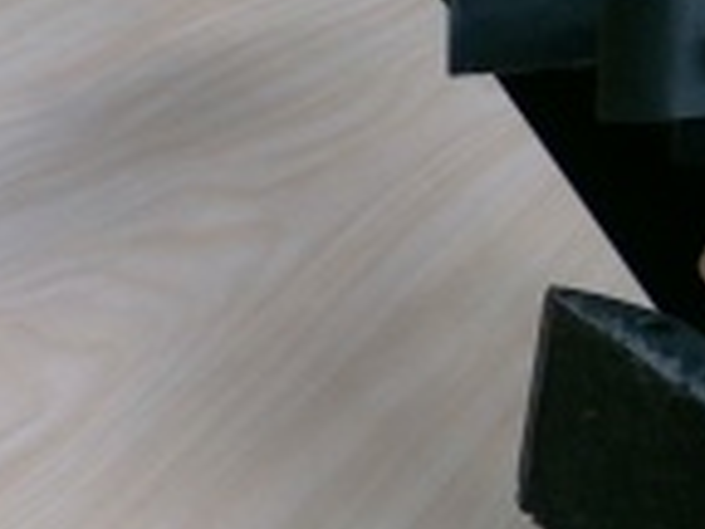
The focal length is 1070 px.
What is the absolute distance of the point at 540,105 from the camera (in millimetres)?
582

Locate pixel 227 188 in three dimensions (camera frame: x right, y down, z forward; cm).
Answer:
(-4.3, -2.6, 36.1)

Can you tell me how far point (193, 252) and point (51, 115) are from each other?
2.43 inches

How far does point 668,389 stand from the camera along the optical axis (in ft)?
0.286

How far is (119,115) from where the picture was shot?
34.0 centimetres

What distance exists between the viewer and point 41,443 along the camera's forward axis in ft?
0.860

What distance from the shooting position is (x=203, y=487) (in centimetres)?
29.5

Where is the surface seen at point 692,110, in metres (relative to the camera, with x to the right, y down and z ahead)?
(0.059, -0.027, 0.208)

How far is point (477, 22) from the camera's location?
0.853 ft

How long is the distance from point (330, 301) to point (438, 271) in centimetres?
7.0

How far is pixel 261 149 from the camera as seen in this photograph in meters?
0.385

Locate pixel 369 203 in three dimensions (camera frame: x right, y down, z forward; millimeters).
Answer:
(4, -23, 419)

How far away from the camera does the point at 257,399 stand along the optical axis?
0.326 m

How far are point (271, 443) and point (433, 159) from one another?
185mm

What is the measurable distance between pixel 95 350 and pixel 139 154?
77 millimetres

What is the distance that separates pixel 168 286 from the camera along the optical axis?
32.1cm
